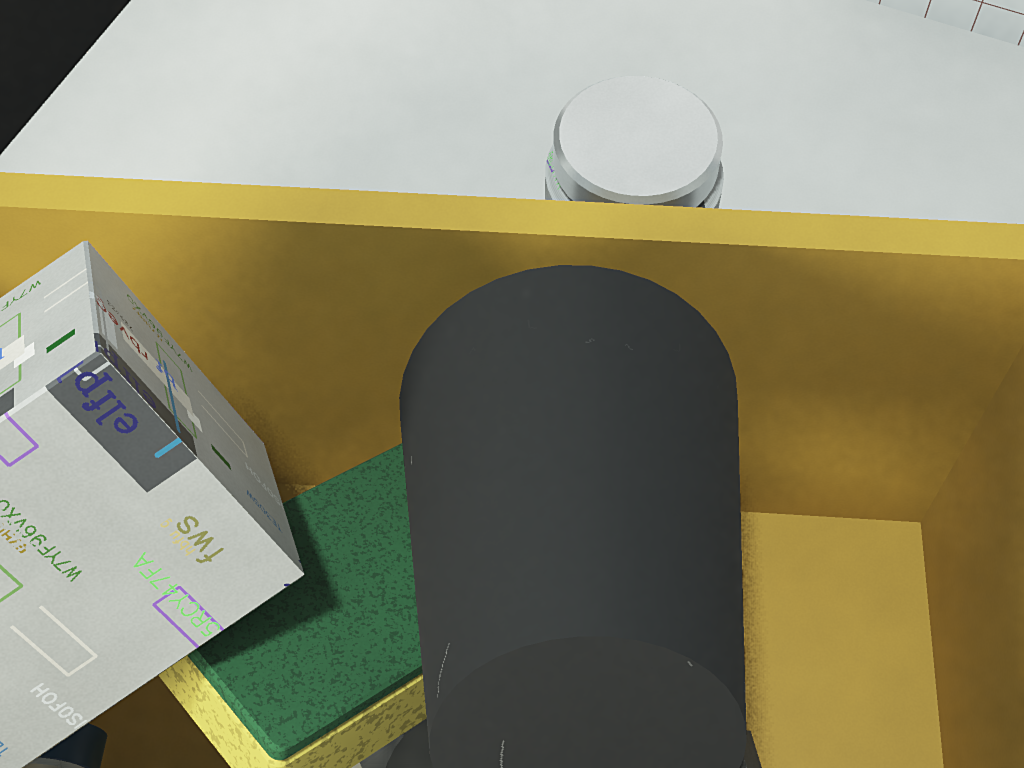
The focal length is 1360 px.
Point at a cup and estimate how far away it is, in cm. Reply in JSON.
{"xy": [576, 527], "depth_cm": 27.4}
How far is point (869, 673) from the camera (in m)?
0.488
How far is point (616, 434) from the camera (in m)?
0.295
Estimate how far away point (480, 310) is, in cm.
33.6
